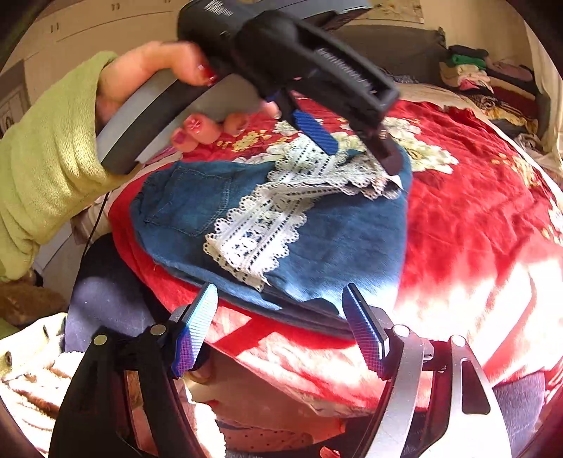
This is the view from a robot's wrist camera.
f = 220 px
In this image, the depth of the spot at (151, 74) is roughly 9.0 centimetres.
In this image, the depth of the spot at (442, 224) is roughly 16.2 centimetres.
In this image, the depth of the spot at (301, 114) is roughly 17.8 centimetres.
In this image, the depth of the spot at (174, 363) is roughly 6.1 centimetres.
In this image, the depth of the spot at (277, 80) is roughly 10.6 centimetres.
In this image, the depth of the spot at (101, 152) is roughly 10.3 centimetres.
